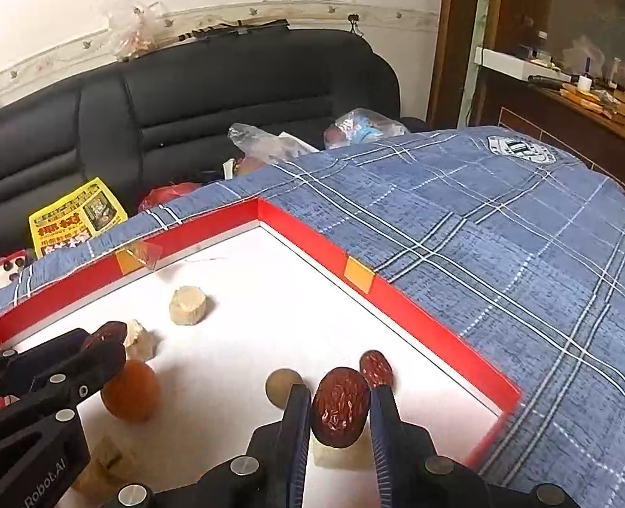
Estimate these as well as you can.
Q: Judging by depth only, is pixel [32, 311] nearer to the viewer than pixel [546, 32]?
A: Yes
Q: Judging by depth only, is pixel [157, 404] nearer to the viewer than pixel [600, 352]?
A: Yes
Q: Judging by depth only, is pixel [514, 258] nearer to the viewer than pixel [302, 192]?
A: Yes
Q: For this image, determine the depth of pixel [611, 275].
A: Roughly 289 mm from the viewpoint.
